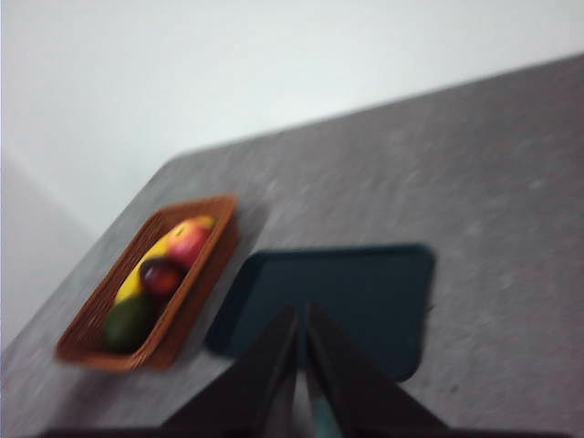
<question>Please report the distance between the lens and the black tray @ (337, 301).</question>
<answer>47.1 cm</answer>
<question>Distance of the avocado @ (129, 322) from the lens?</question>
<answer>53.7 cm</answer>
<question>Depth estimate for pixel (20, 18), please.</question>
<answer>91.2 cm</answer>
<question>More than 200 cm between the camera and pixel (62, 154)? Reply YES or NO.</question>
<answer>NO</answer>
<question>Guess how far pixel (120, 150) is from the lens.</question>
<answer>111.7 cm</answer>
